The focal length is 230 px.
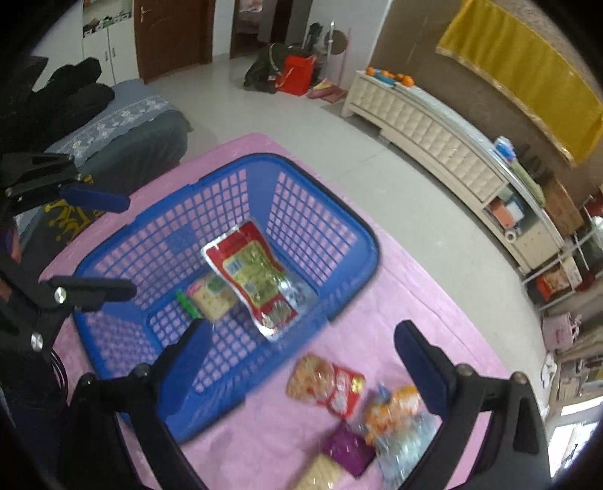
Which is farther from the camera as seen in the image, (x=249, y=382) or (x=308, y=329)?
(x=308, y=329)

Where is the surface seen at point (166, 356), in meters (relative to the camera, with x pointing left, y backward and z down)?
(0.053, -0.072, 0.039)

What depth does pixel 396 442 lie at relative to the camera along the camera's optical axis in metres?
0.178

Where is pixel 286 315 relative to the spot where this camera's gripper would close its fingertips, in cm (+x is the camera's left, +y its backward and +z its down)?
(2.2, -14.8, 3.6)

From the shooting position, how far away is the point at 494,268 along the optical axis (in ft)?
3.318

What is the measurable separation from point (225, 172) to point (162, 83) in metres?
2.376

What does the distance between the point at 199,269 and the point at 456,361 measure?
0.416m

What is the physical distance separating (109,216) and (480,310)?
1.387m

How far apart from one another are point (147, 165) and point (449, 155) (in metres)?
1.447

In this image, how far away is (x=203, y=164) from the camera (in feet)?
1.261

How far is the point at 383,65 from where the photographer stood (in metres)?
1.183

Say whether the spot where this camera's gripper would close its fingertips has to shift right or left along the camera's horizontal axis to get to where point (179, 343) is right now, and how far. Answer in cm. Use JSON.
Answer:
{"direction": "left", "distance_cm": 5.3}

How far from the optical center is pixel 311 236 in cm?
26.2

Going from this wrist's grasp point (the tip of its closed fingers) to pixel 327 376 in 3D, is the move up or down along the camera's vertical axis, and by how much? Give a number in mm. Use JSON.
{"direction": "down", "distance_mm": 108}

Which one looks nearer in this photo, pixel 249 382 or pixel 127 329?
pixel 249 382

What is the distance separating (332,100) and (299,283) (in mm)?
1777

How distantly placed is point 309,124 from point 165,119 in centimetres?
100.3

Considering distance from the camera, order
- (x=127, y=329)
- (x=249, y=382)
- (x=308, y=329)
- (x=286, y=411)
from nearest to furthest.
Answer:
(x=249, y=382), (x=308, y=329), (x=127, y=329), (x=286, y=411)

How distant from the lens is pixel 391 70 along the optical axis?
3.861 feet

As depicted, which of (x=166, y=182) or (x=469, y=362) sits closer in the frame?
(x=469, y=362)

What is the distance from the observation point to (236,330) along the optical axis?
262 mm

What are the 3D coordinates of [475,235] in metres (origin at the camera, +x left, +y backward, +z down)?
(-1.025, -1.094, -0.127)

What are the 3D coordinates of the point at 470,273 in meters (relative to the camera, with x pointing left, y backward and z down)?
(-0.852, -0.955, 0.090)

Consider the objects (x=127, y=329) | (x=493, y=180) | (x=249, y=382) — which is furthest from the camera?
(x=493, y=180)

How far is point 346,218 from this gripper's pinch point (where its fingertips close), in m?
0.115

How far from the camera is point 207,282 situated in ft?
0.882

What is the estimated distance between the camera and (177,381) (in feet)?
0.224
